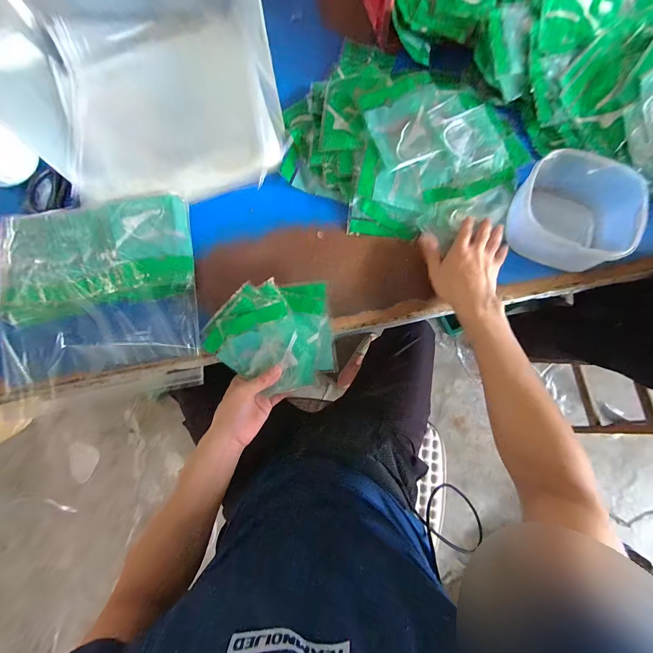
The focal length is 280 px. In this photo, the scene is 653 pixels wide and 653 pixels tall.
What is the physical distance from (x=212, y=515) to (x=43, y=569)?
1258 mm

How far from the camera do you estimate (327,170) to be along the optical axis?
0.480 metres

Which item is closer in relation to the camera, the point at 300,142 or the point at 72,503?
the point at 300,142

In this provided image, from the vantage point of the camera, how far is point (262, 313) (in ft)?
1.296

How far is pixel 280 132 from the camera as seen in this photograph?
0.491 metres

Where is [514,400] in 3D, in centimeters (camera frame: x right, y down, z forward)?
(22.2, 8.7, 33.6)

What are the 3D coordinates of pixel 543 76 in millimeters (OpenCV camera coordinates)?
(368, -424, 483)

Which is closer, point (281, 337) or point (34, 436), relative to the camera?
point (281, 337)

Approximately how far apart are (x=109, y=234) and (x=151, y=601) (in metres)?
0.463

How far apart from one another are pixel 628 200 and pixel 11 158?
3.054ft

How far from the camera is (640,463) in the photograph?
40.87 inches

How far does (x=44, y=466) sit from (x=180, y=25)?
1.556 metres

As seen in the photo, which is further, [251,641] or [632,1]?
[632,1]

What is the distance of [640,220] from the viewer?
400mm

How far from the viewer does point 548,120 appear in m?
0.490

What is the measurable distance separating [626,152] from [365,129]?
44.6 cm

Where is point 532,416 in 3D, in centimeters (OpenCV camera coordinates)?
(23.3, 10.2, 32.2)

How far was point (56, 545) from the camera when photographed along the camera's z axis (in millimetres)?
1049

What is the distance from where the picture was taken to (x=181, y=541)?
35.8 centimetres

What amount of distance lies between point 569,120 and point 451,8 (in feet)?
0.911

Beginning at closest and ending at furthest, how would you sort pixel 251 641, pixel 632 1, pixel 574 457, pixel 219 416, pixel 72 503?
pixel 251 641, pixel 574 457, pixel 219 416, pixel 632 1, pixel 72 503

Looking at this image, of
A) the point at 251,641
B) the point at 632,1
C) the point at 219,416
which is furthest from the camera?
the point at 632,1

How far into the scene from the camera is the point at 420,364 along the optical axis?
0.666 metres
